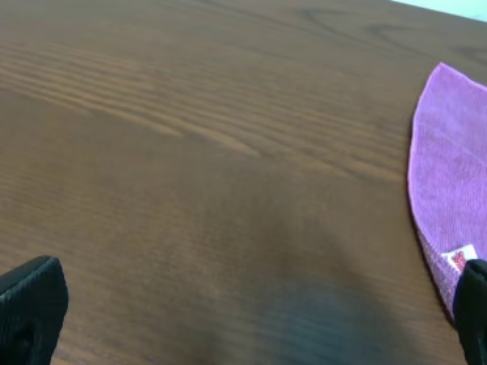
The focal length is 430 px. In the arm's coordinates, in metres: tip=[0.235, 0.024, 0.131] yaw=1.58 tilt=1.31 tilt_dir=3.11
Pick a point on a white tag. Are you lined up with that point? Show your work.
White tag: pixel (456, 254)
Going straight down, the gripper lands: below the picture
Gap right in the picture ≈ 0.155 m
Gap up in the picture ≈ 0.108 m
Picture right, in the arm's axes = (cos(yaw), sin(yaw)) = (cos(1.58), sin(1.58)) = (-0.009, 1.000)
Picture up, in the arm's axes = (-sin(yaw), cos(yaw)) = (-1.000, -0.009)
Move = gap right * picture right + gap up * picture up = 0.155 * (-0.009, 1.000) + 0.108 * (-1.000, -0.009) = (-0.109, 0.154) m
Target = tip + move = (0.235, 0.024) + (-0.109, 0.154) = (0.126, 0.178) m
Distance to move = sqrt((-0.109)^2 + 0.154^2) = 0.189 m
Lined up (within 0.02 m)? 0.189 >= 0.02, so no
